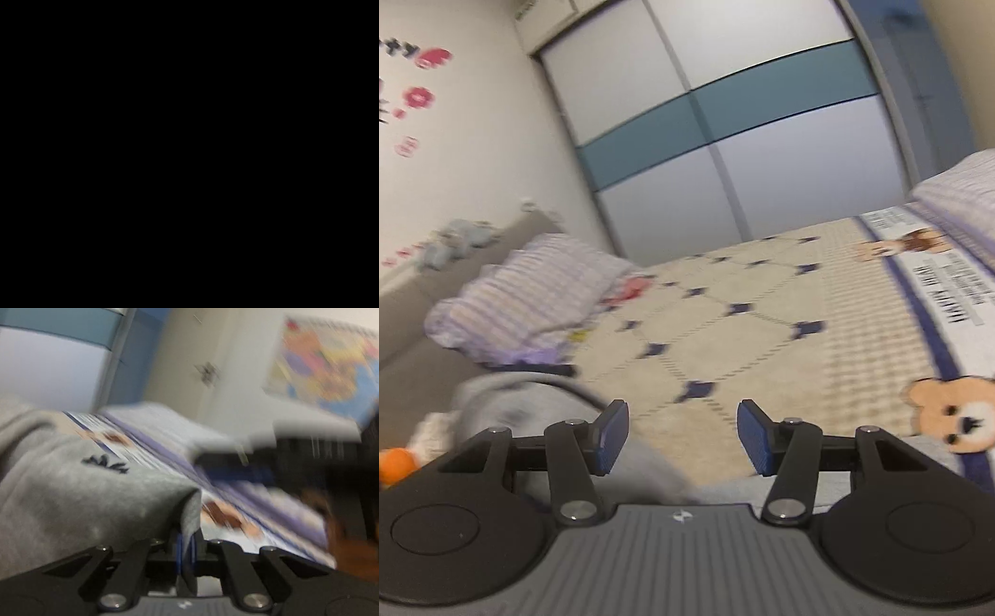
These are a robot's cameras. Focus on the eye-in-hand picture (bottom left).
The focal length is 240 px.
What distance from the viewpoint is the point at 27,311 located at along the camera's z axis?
108.7 cm

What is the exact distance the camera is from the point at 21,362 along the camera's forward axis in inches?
47.83

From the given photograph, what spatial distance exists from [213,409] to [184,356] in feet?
2.150

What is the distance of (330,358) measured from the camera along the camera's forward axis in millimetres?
1444

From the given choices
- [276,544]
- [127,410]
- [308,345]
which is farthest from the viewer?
[308,345]

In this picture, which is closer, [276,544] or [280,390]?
[276,544]

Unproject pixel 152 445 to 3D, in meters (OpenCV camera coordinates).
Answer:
(-0.149, -0.065, 0.966)

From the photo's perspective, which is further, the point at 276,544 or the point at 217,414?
the point at 217,414

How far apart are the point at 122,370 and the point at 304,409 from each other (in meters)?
2.118

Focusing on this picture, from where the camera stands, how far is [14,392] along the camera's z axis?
1.256 meters

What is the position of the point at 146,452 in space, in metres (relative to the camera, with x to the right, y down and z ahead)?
(-0.157, -0.036, 0.885)

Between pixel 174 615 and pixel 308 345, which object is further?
pixel 308 345

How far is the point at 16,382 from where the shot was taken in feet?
4.060

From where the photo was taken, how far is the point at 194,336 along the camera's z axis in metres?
2.206

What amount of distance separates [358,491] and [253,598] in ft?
0.448

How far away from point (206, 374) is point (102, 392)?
3.058ft

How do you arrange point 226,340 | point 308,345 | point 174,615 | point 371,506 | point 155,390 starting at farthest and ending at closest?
point 155,390
point 226,340
point 308,345
point 371,506
point 174,615

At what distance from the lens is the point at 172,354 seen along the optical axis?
242.1 cm

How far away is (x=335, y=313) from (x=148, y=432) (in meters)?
1.682

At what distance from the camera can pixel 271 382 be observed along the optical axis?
1.790 metres

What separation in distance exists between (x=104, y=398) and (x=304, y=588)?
1874 mm

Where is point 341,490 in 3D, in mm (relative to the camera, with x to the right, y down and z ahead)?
(111, 19, 153)

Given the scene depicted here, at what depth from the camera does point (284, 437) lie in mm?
150
